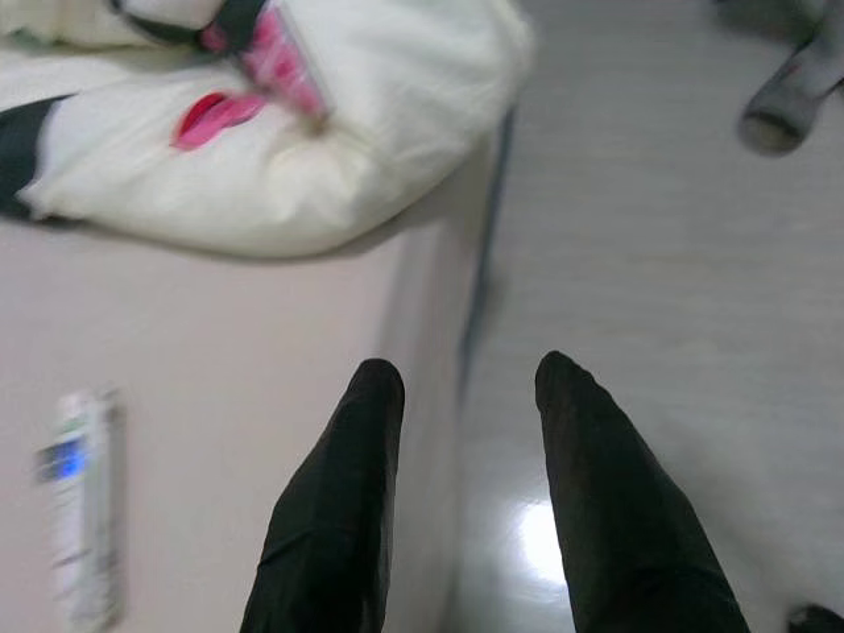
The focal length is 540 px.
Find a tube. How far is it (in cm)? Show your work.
Pixel: (82, 508)
Opposite edges: (53, 511), (124, 511)
Apparent span = 124 - 53 = 71 px
Real span ≈ 4.5 cm
Distance = focal length * real span / apparent span = 540 * 4.5 / 71 = 34.2 cm
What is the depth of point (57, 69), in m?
0.447
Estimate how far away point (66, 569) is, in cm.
31.1
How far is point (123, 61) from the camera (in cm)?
44.4
